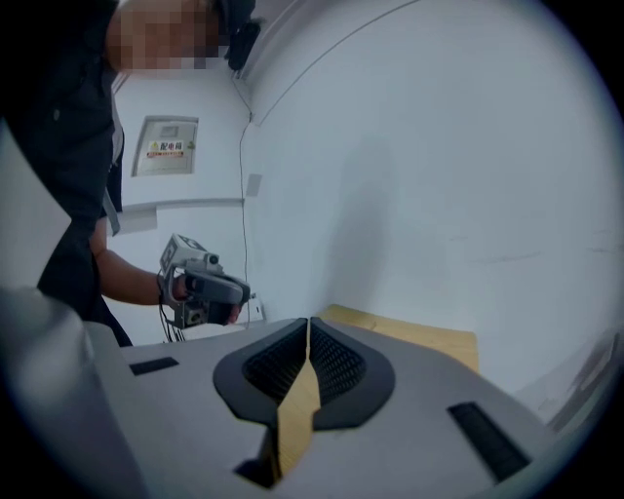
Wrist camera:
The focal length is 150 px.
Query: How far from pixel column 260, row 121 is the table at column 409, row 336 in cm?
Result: approx. 167.1 centimeters
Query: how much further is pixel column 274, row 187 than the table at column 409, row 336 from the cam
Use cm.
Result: approx. 56.1 centimeters
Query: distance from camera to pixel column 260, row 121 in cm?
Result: approx. 98.1 centimeters
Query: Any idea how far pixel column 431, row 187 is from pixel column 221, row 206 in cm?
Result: approx. 124.4 centimeters
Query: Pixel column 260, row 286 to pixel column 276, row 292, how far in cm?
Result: approx. 15.2 centimeters
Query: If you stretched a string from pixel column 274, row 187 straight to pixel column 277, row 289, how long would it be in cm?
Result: approx. 77.0 centimeters
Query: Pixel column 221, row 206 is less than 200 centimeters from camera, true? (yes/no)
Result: yes
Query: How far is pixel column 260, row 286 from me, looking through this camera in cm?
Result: approx. 118.8 centimeters
